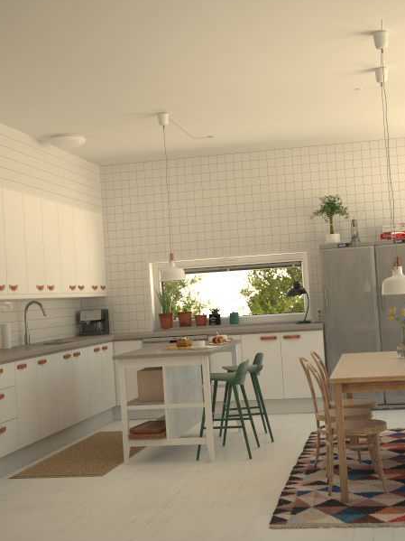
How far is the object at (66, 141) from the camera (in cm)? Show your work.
Edges: (47, 140), (85, 140)
Actual span ≈ 36.4 cm
Span in pixels = 85 - 47 = 38 px
Focal length ≈ 800 px
Distance = focal length · actual span / span in pixels = 800 · 36.4 / 38 = 766.3 cm
